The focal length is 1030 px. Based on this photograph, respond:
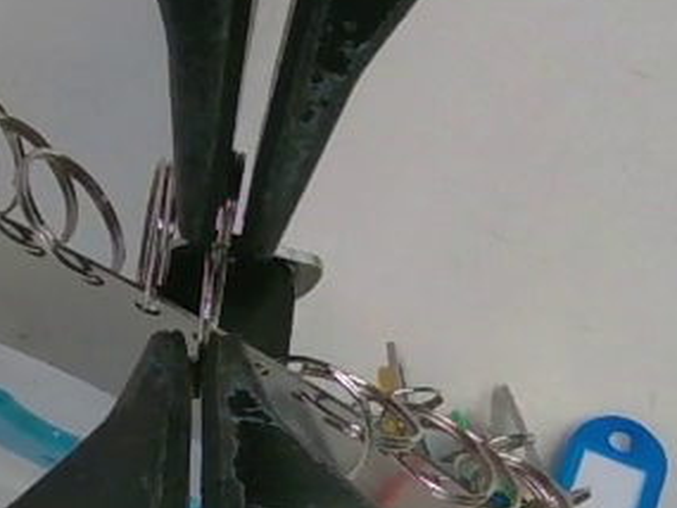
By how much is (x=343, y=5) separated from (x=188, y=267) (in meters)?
0.057

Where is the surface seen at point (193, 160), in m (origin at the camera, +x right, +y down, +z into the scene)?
(-0.019, -0.012, 0.130)

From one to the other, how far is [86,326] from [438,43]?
0.166 meters

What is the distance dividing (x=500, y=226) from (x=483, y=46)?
0.179 feet

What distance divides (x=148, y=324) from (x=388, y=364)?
0.400 ft

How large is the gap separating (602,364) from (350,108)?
3.93 inches

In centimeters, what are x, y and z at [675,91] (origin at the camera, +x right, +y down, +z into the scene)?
(8.7, -4.3, 27.9)

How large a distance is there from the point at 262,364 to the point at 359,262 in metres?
0.142

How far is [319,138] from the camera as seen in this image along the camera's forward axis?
4.92 inches

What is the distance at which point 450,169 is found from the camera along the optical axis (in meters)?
0.286

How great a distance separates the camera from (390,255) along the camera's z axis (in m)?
0.282

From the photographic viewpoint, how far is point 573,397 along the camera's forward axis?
25.9 cm

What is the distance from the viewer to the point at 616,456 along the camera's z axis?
0.249 metres

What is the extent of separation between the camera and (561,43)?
29.1cm

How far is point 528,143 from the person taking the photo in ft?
0.929

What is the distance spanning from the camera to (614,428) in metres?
0.252

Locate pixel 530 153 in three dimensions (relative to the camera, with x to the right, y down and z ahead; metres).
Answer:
(0.050, -0.027, 0.282)

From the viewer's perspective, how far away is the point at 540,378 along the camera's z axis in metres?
0.262
